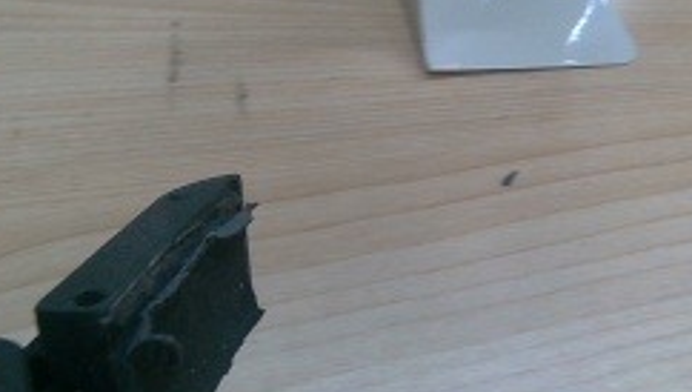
distance from camera to point (427, 92)	8.0in
point (52, 187) camera range	7.0in
direct distance point (407, 164)–point (579, 364)	2.9in
point (579, 364) depth	6.0in
estimated depth of point (104, 130)	7.4in
point (407, 164) depth estimate	7.3in
point (556, 250) depth value	6.7in
